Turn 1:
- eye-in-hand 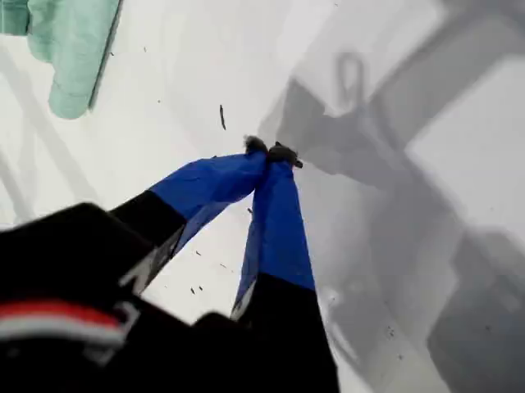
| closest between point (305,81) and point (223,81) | point (305,81) |
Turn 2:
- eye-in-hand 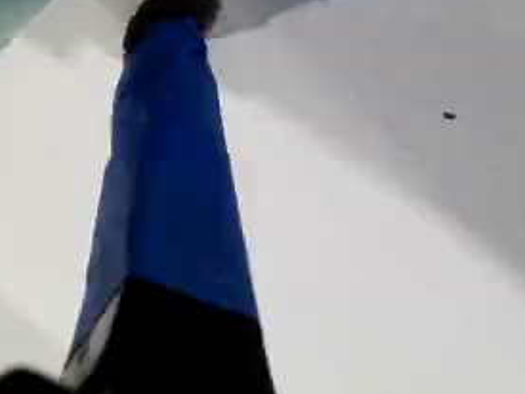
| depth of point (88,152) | 7.3 inches |
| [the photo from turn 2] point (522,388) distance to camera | 7.2 inches |
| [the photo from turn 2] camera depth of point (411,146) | 6.1 inches |
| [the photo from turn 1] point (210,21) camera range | 6.8 inches |
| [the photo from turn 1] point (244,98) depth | 6.7 inches |
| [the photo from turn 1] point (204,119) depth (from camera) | 7.6 inches |
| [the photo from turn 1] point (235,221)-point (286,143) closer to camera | point (286,143) |
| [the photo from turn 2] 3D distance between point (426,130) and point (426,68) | 0.5 inches |
